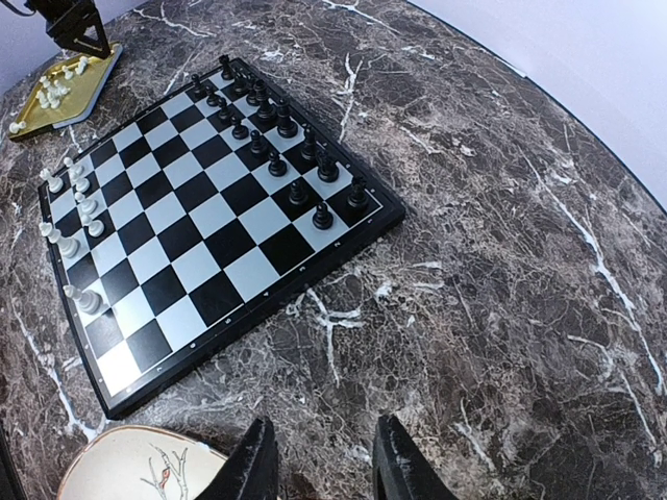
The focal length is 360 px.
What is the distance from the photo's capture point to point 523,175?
30.3cm

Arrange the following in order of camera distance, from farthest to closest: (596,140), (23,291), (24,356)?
1. (596,140)
2. (23,291)
3. (24,356)

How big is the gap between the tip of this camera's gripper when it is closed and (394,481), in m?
0.029

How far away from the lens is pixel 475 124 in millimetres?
332

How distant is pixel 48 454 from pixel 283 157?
34.1 centimetres

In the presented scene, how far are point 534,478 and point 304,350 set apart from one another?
201 mm

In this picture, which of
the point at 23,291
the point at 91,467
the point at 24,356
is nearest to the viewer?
the point at 91,467

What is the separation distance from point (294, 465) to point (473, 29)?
1.837ft

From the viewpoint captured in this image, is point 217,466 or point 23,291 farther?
point 23,291

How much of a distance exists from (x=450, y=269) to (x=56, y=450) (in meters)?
0.367

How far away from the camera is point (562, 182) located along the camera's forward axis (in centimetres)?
29.8

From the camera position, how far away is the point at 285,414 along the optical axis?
229mm

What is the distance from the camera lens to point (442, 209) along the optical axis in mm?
291

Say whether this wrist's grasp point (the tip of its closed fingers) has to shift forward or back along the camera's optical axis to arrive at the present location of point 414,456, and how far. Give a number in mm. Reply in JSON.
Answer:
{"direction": "back", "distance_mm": 24}

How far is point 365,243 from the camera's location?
0.880 ft

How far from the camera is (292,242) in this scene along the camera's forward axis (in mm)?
267

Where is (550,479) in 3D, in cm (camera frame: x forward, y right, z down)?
(19.2, 16.9, 17.1)

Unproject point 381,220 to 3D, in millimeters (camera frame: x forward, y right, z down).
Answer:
(272, 44, -24)

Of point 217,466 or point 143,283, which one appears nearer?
point 217,466

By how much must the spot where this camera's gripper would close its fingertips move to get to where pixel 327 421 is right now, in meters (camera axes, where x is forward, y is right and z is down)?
(0.132, 0.002, 0.064)

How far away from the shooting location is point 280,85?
0.369 m

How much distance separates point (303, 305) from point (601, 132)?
0.418m

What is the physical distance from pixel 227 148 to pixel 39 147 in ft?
1.023

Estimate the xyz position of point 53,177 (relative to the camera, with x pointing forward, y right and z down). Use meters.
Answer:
(0.318, -0.305, -0.083)

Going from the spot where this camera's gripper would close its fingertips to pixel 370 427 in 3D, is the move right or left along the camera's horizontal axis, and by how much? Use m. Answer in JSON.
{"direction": "right", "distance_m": 0.031}

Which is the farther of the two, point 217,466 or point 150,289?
point 150,289

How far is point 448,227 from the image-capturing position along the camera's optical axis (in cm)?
28.4
